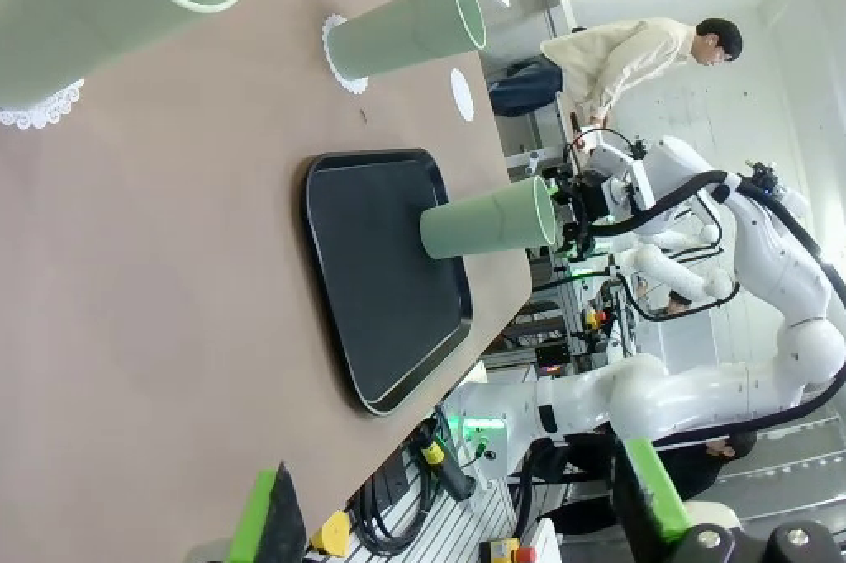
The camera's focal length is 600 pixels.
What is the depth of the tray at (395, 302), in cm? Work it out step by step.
Physical size ≈ 26.2 cm
Edges: (362, 153), (417, 386)
Size in pixels = √((417 - 362)² + (386 - 153)²) = 239 px
Distance from the camera = focal length × physical size / size in pixels = 600 × 26.2 / 239 = 65.8 cm
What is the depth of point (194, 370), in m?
0.366
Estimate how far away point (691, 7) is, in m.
4.109
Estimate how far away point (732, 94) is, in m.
4.348
